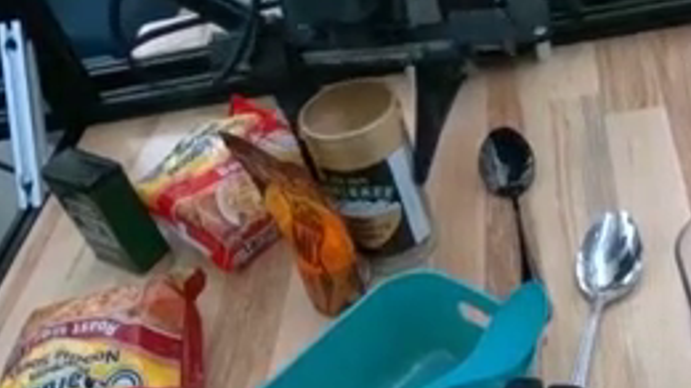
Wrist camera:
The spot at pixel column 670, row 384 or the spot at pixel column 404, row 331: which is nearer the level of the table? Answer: The spot at pixel column 670, row 384.
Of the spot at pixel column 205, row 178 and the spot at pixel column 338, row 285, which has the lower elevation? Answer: The spot at pixel column 338, row 285.
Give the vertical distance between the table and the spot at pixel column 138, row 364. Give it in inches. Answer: 1.6 in.
